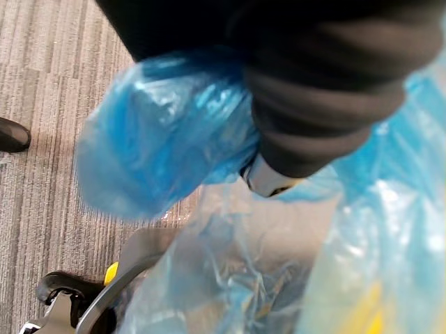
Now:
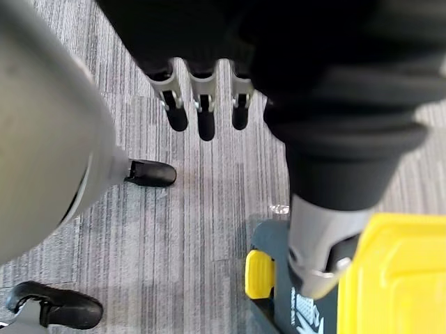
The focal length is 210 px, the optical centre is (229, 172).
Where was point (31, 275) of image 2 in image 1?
out of view
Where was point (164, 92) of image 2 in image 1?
moved
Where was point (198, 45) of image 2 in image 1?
on the gripper
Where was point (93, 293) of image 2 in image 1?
out of view
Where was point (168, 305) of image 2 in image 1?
out of view
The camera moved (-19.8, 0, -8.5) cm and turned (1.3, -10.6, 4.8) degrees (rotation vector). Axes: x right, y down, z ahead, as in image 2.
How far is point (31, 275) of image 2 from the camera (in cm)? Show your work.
Match in image 1: out of view, so can't triangulate
Estimated depth ≈ 47.1 cm
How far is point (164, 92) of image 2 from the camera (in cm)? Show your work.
Match in image 1: it moved, so can't triangulate
Estimated depth ≈ 13.9 cm
